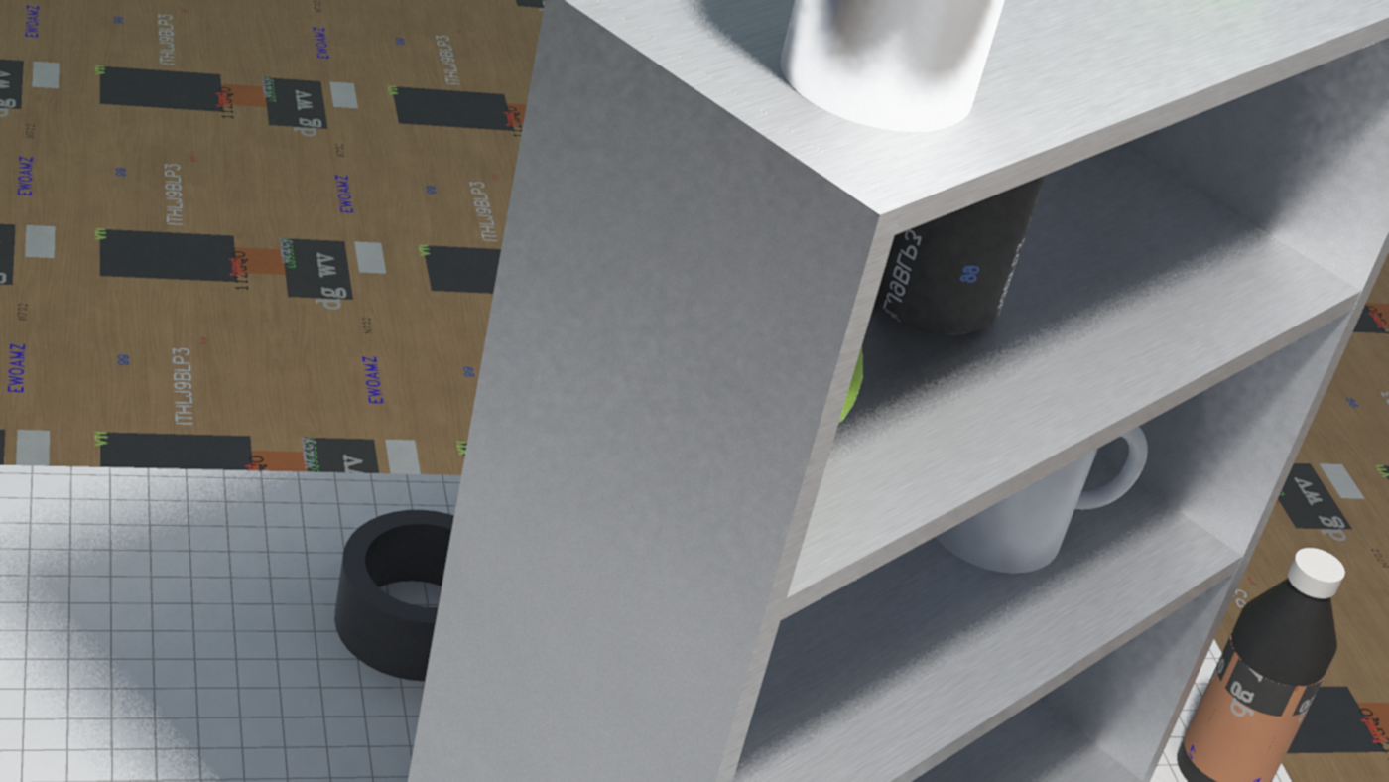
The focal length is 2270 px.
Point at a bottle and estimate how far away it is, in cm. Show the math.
Position in the image: (1265, 677)
Edges: (1223, 650), (1315, 695)
Size in pixels = sqrt((1315 - 1223)^2 + (695 - 650)^2) = 102 px
Physical size: about 6.0 cm
Depth = focal length * physical size / size in pixels = 2270 * 6.0 / 102 = 133.5 cm
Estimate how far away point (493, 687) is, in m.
1.044
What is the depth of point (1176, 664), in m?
1.354
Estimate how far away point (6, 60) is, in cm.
302.6
